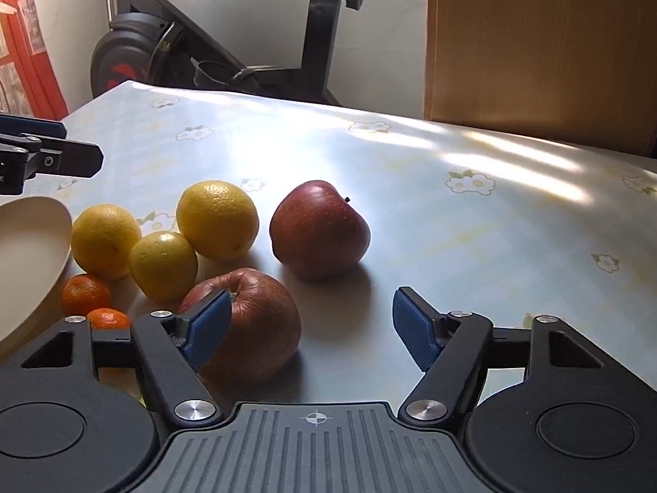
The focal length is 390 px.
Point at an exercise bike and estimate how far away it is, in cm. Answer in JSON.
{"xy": [152, 44], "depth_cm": 94.1}
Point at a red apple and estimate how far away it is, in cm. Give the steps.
Position in the image: (319, 237)
Endpoints: (282, 201), (354, 265)
Size in the image = √((354 − 282)² + (265 − 201)²) = 96 px
Physical size ≈ 6.0 cm
Depth = focal length × physical size ÷ size in the image = 390 × 6.0 ÷ 96 = 24.4 cm
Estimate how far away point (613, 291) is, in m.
0.217
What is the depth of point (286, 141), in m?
0.414
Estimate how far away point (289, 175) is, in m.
0.365
